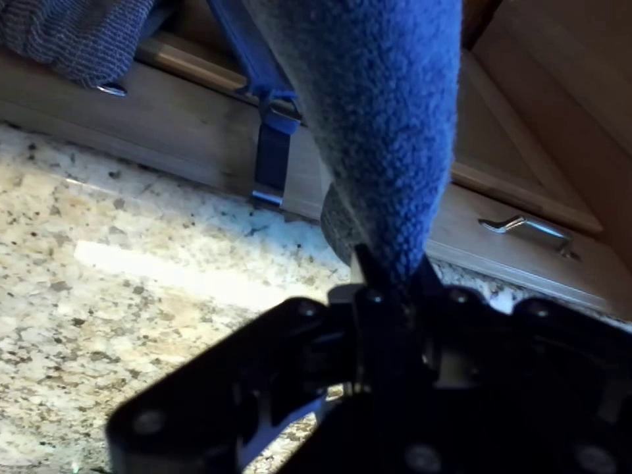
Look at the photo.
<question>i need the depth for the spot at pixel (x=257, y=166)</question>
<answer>About 0.342 meters</answer>
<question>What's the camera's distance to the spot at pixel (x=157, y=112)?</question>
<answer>About 0.351 meters</answer>
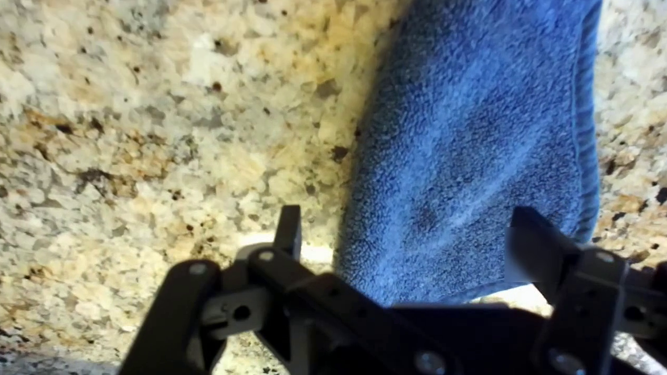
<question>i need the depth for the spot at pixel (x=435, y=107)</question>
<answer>About 0.176 meters</answer>
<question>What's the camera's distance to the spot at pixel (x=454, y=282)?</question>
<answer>About 0.251 meters</answer>
